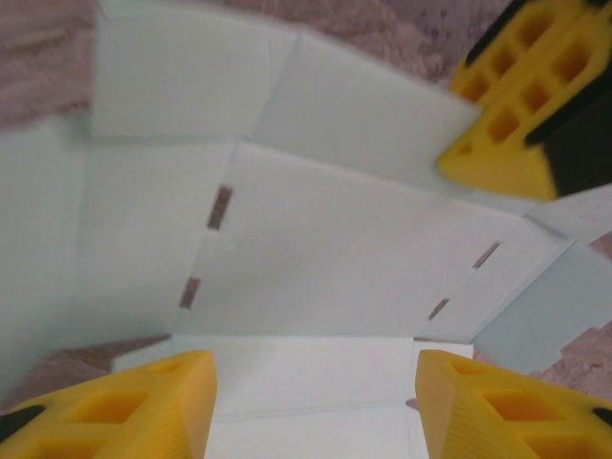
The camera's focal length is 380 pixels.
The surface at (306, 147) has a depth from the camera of 0.121 m.
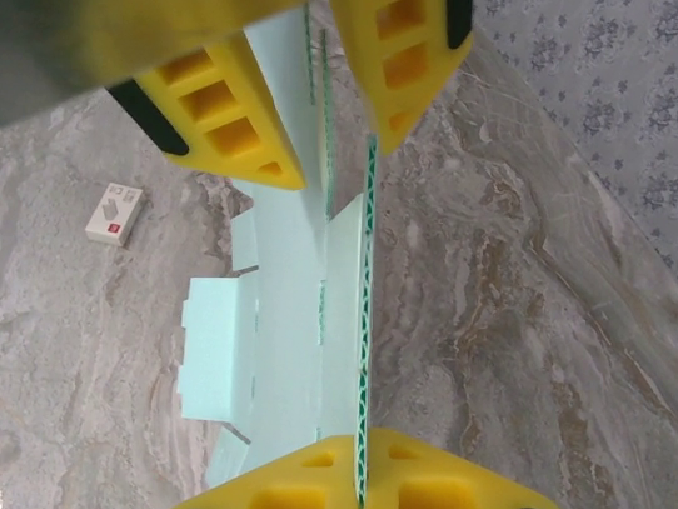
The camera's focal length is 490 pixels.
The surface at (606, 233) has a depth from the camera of 0.528 m.
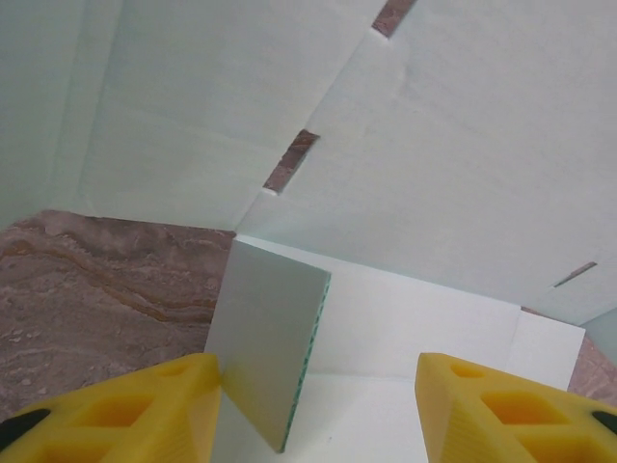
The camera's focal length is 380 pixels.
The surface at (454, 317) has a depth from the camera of 0.168 m.
